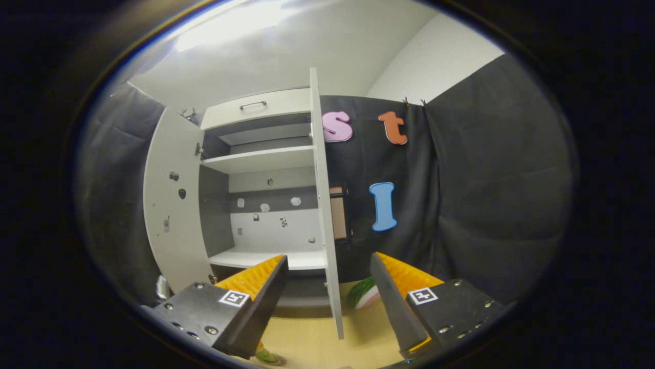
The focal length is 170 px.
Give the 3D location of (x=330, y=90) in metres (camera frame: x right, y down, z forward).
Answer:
(0.031, -1.695, 2.102)

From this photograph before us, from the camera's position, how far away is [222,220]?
66.2cm

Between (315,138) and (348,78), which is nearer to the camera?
(315,138)

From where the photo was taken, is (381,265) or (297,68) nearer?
(381,265)

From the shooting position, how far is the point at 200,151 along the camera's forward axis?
48.6cm

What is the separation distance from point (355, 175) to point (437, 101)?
2.960 ft

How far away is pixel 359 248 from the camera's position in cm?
86.7

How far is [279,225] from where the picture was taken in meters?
0.787

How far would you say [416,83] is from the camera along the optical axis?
104.0cm

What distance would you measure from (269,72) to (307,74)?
1.691 feet

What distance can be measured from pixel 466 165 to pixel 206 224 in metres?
1.371

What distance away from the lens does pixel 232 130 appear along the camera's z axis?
58.4cm

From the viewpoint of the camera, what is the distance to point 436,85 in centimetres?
81.8

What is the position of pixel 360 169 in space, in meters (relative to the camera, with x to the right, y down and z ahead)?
(0.181, -0.121, 0.900)

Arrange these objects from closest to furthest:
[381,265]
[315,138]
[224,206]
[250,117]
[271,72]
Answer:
[381,265]
[315,138]
[250,117]
[224,206]
[271,72]

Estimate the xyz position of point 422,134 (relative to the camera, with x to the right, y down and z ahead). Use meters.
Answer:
(0.663, -0.428, 0.952)

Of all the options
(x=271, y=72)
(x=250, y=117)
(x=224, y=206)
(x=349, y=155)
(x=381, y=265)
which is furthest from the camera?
(x=271, y=72)

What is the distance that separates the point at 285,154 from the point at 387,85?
1832mm

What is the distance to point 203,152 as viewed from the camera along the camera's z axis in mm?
512

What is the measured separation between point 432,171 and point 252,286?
1.145 m

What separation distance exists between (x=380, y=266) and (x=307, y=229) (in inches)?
27.97

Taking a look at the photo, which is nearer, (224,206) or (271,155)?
(271,155)

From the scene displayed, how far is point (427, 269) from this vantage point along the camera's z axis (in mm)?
890
